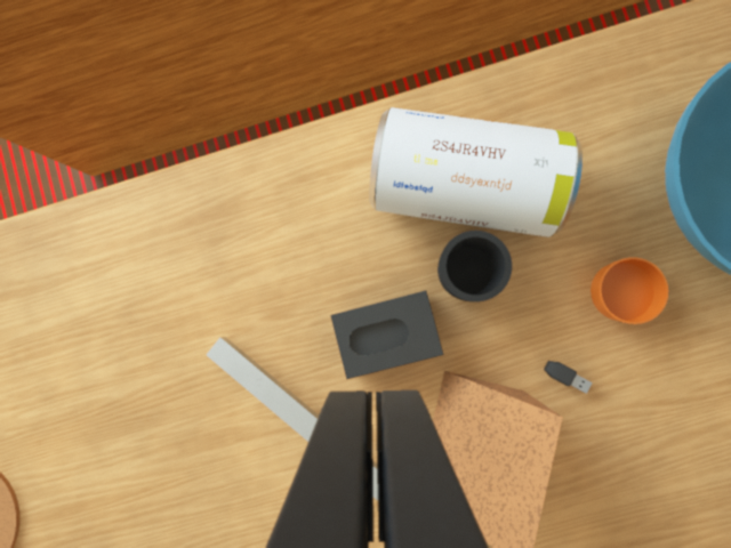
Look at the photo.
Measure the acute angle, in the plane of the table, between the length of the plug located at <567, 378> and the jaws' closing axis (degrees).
30 deg.
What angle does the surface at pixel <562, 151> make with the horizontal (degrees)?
21 deg.
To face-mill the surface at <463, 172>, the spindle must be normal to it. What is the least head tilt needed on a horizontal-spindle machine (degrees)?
73 deg.
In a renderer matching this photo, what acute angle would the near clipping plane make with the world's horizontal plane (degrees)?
6 deg.
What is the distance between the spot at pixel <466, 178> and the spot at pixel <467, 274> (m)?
0.08 m.
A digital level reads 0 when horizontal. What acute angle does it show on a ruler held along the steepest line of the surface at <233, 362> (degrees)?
0 deg.
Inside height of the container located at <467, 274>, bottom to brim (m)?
0.04 m.
